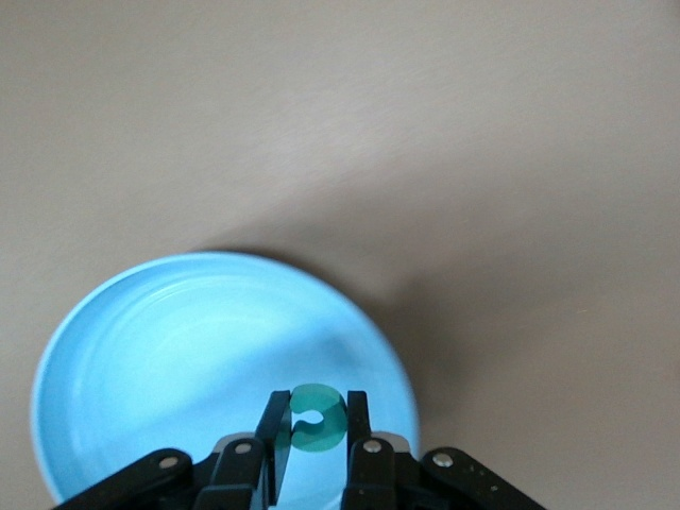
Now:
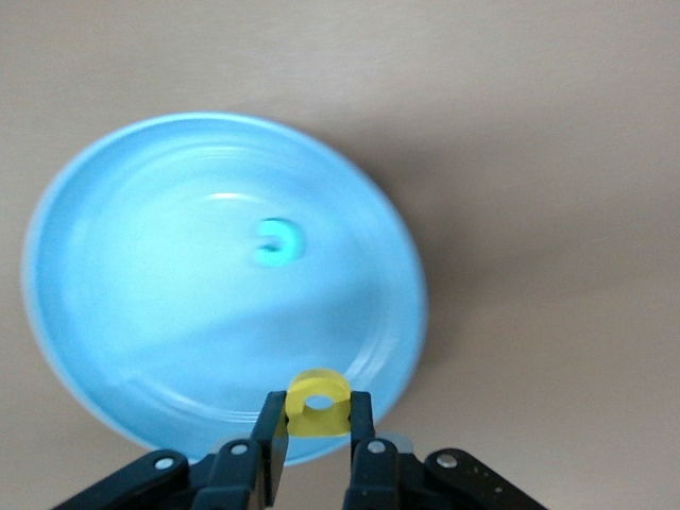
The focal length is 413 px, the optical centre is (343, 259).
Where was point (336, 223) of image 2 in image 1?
[319, 333]
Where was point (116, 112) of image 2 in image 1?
[112, 255]
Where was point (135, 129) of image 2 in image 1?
[126, 273]
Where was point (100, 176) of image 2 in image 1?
[99, 317]
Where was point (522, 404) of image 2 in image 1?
[540, 491]
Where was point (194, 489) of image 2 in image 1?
on the gripper
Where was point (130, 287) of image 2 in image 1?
[133, 413]
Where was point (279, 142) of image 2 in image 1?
[256, 268]
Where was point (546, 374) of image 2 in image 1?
[558, 457]
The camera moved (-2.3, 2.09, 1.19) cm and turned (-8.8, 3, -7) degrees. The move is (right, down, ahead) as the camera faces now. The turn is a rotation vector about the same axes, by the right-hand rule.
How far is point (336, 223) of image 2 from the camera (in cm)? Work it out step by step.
In image 1: (319, 333)
Lens distortion: small
Without the rotation = (319, 333) rotated by (8.8, -3, 7) degrees = (293, 264)
Shift in x = 293 − 336 = -43 px
Pixels from centre = 293 − 343 = -50 px
Depth = (focal length × move right − pixels from centre × move ahead) ÷ shift = (413 × (-2.3) − (-50) × 1.19) ÷ (-43) = (-949.9 − (-59.5)) ÷ (-43) = -890.4 ÷ (-43) = 20.7 cm
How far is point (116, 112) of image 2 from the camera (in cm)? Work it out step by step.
In image 1: (112, 255)
Lens distortion: small
Without the rotation = (112, 255) rotated by (8.8, -3, 7) degrees = (84, 159)
Shift in y = 159 − 112 = 47 px
Pixels from centre = 159 − 259 = -100 px
Depth = (focal length × move down − pixels from centre × move ahead) ÷ shift = (413 × 2.09 − (-100) × 1.19) ÷ 47 = (863.17 − (-119)) ÷ 47 = 982.17 ÷ 47 = 20.9 cm
